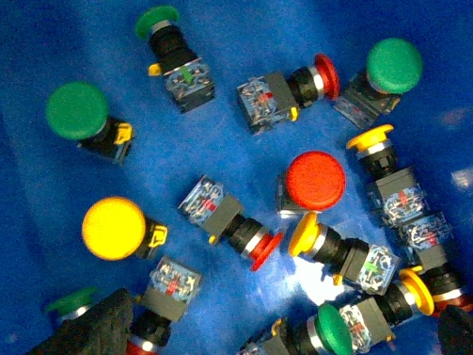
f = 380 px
open gripper how much for the red cap at (318, 180)? Reply in plain English. Answer: Around 1.5 in across.
Set the gripper width for the yellow cap at (111, 229): how wide is it? Reply in plain English. Answer: About 1.6 in.
How far off is the red cap at (318, 180) from whoever took this picture? Reply in plain English. Answer: 9.3 in, roughly.
How far does the camera sit from the yellow cap at (111, 229)? Reply in plain English. Answer: 9.1 in from the camera.
